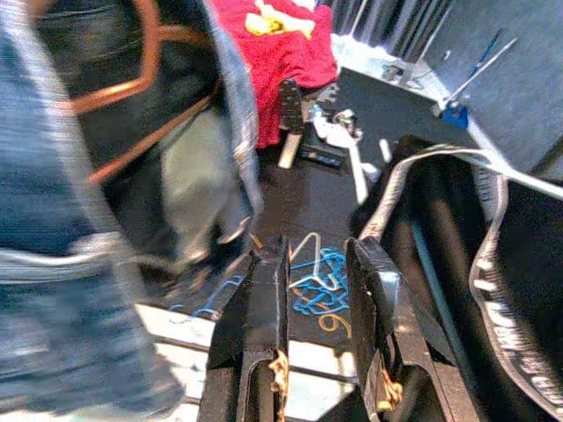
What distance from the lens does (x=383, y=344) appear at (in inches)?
2.80

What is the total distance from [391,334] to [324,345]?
95.1 centimetres

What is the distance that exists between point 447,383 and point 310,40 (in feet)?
4.31

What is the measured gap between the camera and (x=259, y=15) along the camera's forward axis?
4.056ft

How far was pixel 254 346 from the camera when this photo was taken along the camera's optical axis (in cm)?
6.6

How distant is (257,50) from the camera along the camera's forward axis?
1134 mm

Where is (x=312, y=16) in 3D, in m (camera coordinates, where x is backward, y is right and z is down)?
(-1.342, 0.119, -0.721)

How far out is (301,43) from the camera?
1165 mm

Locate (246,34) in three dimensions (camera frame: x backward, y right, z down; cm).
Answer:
(-115.2, -11.2, -55.8)

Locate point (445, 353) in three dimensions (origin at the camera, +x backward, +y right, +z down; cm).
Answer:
(-6.6, 3.1, 2.8)

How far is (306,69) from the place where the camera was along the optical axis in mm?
1132

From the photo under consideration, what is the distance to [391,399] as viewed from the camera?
68 mm

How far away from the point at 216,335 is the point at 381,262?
42 millimetres

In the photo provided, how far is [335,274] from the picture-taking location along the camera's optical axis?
1.12 meters

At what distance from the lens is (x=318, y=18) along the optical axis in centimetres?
140.3
